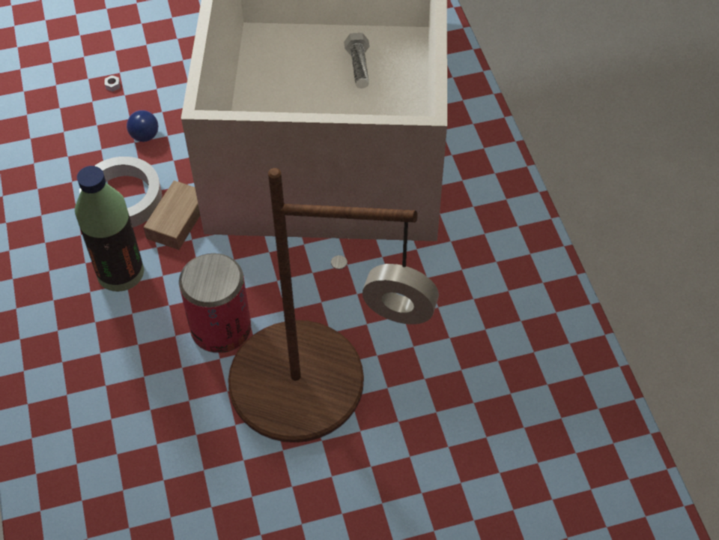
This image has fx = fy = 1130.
What depth would a depth sensor at the camera report for the bolt located at [358, 56], in m?
Approx. 1.6 metres.
Tell me if the bottle located at [107, 232] is farther away than the ball located at [142, 126].
Nope.
In this picture, how far from the camera is the spot at [463, 0], in m?
Approx. 2.8 metres.
Guess how far the spot at [317, 218] is from the lens. Use m.
Approx. 1.4 metres.
Check whether the spot at [125, 235] lies at a greater depth than the spot at [132, 10].
Nope.
